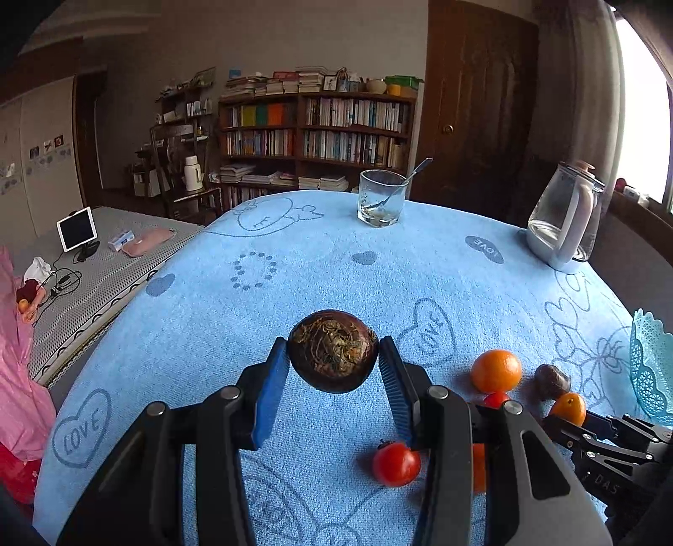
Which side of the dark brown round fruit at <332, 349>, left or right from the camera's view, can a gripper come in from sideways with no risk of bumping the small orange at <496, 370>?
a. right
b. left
b
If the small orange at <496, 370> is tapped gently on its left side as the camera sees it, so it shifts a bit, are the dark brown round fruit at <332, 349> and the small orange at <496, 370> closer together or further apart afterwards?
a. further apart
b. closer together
a
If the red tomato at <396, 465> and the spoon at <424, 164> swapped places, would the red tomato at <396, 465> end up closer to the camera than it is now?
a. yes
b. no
b
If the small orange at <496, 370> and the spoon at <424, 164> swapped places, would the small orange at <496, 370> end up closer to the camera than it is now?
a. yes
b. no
b
